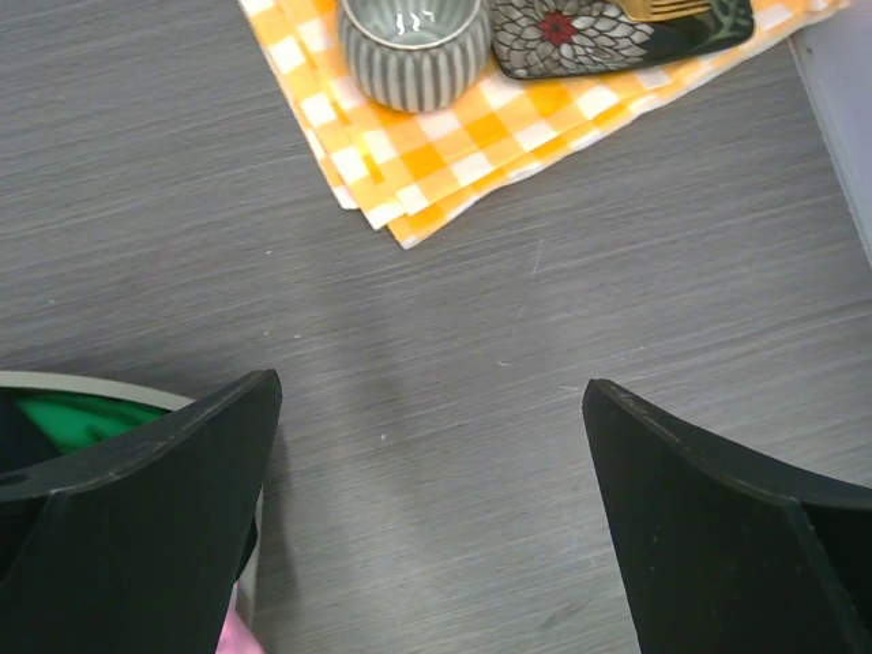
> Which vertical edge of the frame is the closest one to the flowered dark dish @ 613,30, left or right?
Right.
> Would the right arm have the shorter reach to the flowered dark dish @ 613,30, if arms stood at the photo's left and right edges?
Yes.
